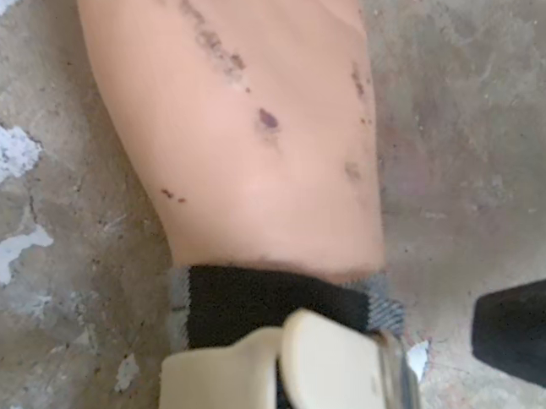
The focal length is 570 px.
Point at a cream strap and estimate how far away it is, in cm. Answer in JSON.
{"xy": [346, 382], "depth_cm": 10.2}
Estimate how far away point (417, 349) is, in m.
0.19
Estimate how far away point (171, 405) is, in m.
0.12
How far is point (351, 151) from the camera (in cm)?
13.2
